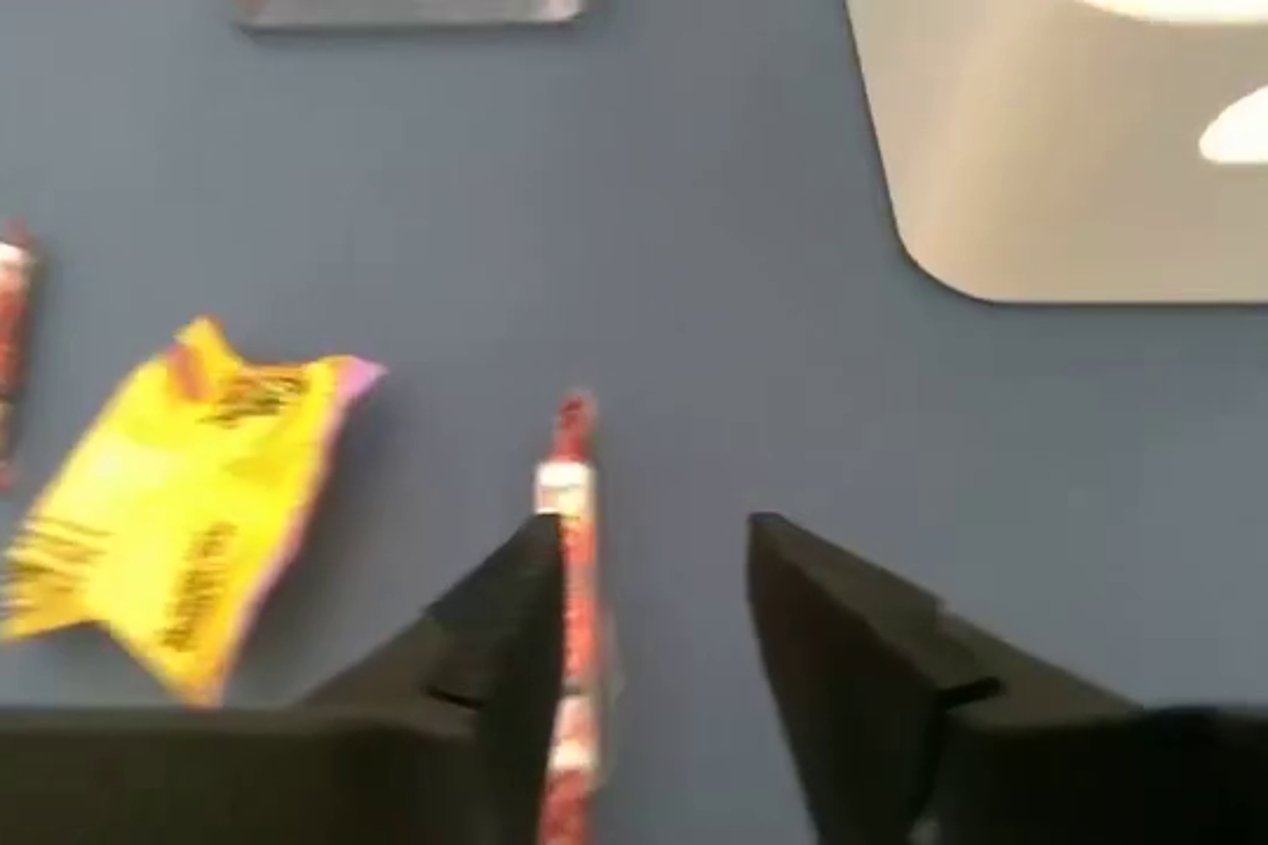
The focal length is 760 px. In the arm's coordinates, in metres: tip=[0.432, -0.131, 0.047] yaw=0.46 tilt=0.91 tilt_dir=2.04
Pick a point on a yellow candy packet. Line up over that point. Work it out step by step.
Yellow candy packet: pixel (153, 548)
Going straight down, the gripper lands at: (639, 663)
Gap right in the picture ≈ -0.094 m
Gap up in the picture ≈ 0.016 m
Picture right, in the arm's axes = (cos(yaw), sin(yaw)) = (cos(0.46), sin(0.46)) = (0.896, 0.444)
Picture up, in the arm's axes = (-sin(yaw), cos(yaw)) = (-0.444, 0.896)
Move = gap right × picture right + gap up × picture up = -0.094 × (0.896, 0.444) + 0.016 × (-0.444, 0.896) = (-0.091, -0.027) m
Target = tip + move = (0.432, -0.131) + (-0.091, -0.027) = (0.341, -0.158) m
Distance to move = √((-0.091)² + (-0.027)²) = 0.095 m
Lined up already (within 0.02 m)? 0.095 ≥ 0.02, so no
